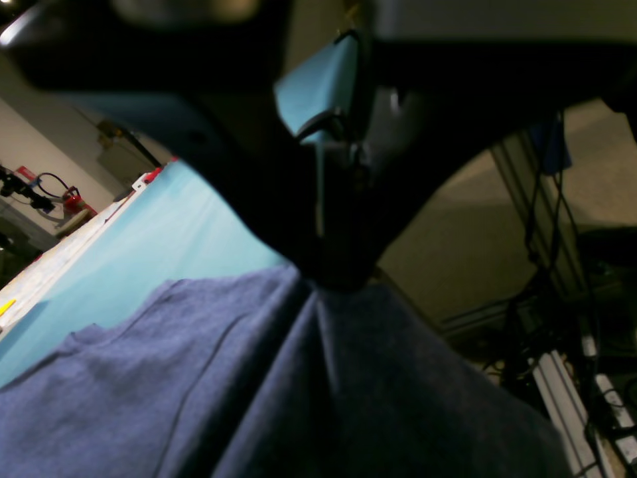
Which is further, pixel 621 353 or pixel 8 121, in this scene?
pixel 8 121

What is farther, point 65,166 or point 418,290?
point 65,166

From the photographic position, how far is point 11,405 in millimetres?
339

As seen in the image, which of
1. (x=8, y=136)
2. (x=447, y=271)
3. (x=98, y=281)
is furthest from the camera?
(x=8, y=136)

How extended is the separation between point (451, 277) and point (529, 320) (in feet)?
0.91

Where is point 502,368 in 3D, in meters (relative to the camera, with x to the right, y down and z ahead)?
(0.397, 0.279, 0.761)

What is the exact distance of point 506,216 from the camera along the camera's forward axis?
43.74 inches

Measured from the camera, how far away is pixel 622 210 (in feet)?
3.04

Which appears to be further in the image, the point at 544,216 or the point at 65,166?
the point at 65,166

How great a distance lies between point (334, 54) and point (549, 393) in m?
0.78

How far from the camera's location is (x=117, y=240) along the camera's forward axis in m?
0.69

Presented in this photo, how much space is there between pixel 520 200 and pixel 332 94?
0.40 metres

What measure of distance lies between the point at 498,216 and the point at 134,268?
42.05 inches

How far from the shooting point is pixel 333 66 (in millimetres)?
624

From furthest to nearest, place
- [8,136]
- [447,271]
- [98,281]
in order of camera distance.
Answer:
[8,136] > [447,271] > [98,281]

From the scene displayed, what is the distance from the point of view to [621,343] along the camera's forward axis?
67.6cm

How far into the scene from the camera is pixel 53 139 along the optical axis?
360.9cm

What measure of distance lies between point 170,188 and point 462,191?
102.9 centimetres

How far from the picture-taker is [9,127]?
3296mm

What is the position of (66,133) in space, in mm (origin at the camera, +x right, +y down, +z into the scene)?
(-2572, -1079, 3690)

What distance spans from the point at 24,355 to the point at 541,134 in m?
0.79

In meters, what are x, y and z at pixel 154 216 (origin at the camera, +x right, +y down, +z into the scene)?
(-0.299, -0.042, 0.648)

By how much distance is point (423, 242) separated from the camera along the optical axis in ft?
4.08
